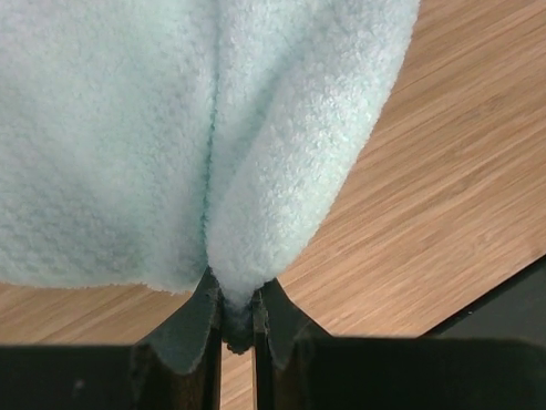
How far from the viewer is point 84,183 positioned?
0.132 meters

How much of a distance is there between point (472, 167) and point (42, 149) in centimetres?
17.3

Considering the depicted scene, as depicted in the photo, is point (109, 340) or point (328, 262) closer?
point (109, 340)

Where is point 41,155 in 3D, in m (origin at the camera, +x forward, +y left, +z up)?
(0.126, 0.069, 0.015)

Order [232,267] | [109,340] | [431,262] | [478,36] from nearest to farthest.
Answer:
[232,267]
[109,340]
[478,36]
[431,262]

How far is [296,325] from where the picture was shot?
0.301 ft

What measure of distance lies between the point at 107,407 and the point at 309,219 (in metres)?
0.098

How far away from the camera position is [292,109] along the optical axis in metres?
0.120

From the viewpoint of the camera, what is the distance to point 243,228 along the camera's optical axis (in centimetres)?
12.1

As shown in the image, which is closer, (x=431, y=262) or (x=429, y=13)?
(x=429, y=13)

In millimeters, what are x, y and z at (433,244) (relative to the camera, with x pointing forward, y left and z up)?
(202, -74, -18)

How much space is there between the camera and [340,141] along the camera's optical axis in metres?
0.123

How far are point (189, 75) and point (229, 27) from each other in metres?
0.019

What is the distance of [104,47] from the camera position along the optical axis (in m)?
0.127

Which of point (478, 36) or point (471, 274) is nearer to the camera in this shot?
point (478, 36)

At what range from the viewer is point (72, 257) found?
0.434 feet

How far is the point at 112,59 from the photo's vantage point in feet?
0.421

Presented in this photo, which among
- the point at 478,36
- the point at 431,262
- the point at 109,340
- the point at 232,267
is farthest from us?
the point at 431,262

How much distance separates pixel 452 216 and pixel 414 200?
24 millimetres

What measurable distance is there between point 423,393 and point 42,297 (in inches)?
5.84

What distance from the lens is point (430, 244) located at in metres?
0.202

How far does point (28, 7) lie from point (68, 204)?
56mm

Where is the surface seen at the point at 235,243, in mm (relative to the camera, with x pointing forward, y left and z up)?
(122, 11, -11)
